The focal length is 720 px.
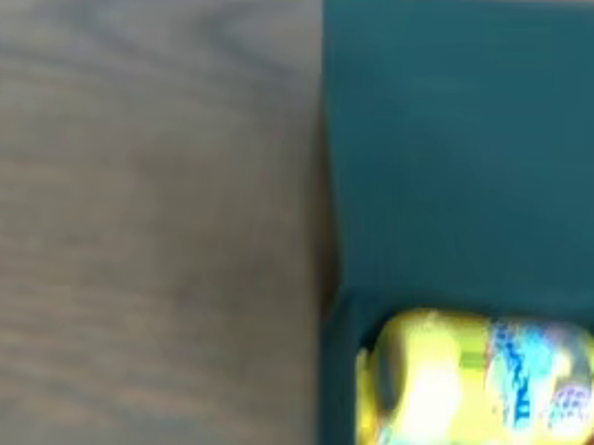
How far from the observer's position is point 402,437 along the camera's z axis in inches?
11.76

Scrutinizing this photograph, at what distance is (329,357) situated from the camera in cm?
34.6

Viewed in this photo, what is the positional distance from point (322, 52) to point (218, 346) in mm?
199

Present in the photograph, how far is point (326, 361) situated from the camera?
34.5cm

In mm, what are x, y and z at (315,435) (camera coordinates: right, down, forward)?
(9, 106, 355)

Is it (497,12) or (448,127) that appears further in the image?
(497,12)

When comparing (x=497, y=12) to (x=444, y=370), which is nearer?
(x=444, y=370)

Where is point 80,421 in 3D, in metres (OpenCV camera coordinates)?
(-0.106, 0.098, 0.344)

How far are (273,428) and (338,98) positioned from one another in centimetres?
19.5

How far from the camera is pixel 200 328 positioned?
37.1 cm

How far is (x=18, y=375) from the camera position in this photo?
1.150 ft

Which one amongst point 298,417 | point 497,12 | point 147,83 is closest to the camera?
point 298,417

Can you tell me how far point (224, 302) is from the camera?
0.38m

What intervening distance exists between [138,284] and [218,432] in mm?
89

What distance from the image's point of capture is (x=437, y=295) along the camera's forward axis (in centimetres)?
30.8

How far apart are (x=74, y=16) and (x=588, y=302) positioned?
1.106ft

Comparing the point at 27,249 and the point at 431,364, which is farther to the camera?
the point at 27,249

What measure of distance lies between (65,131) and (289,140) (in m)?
0.13

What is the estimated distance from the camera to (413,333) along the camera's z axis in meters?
0.30

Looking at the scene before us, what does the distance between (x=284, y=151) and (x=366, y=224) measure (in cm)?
10.6

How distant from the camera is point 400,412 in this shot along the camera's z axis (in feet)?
0.96

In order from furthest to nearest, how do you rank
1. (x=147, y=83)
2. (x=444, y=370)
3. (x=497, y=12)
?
(x=497, y=12) → (x=147, y=83) → (x=444, y=370)

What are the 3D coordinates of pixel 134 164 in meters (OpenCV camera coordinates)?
(-0.093, -0.032, 0.408)
